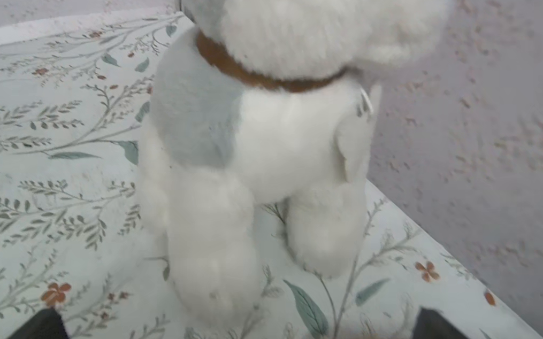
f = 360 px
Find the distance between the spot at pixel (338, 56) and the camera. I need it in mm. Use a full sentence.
Measured from the camera, the spot at pixel (338, 56) is 132 mm away.
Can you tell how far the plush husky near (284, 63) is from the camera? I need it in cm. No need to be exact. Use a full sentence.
The range from the camera to the plush husky near (284, 63) is 13 cm.
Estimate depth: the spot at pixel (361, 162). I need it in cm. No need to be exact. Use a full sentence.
The camera sees the spot at pixel (361, 162) at a depth of 20 cm.
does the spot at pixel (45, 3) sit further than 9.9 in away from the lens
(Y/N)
Y
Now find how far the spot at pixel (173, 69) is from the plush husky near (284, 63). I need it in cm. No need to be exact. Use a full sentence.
The estimated distance from the spot at pixel (173, 69) to the plush husky near (284, 63) is 6 cm.
